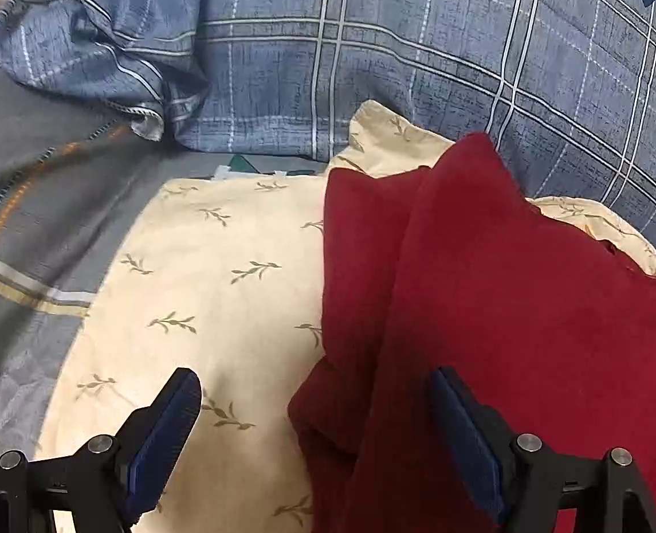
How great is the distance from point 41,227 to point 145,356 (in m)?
0.107

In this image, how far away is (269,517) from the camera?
104 millimetres

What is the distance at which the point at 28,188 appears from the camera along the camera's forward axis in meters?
0.148

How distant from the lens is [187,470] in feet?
0.366

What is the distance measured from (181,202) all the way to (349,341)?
153mm

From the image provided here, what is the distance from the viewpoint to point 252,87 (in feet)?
0.824

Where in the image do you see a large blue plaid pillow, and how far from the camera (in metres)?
(424, 46), 0.220 metres

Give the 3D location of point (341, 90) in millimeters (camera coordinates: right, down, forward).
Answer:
(11, -133, 245)

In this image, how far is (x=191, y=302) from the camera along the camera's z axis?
0.162m

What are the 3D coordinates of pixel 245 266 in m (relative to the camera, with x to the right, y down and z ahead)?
(-0.042, 0.000, 0.179)

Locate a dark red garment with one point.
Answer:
[509, 320]

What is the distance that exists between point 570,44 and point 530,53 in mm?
47

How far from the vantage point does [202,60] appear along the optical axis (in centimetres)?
24.0

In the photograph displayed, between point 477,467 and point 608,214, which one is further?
point 608,214

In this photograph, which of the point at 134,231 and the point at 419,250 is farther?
the point at 134,231

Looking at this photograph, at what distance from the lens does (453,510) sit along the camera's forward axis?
8.5cm

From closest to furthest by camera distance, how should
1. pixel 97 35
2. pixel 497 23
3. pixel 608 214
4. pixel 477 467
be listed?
pixel 477 467 → pixel 97 35 → pixel 497 23 → pixel 608 214

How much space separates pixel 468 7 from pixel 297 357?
27.4 centimetres

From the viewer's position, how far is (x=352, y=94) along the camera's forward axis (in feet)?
0.808
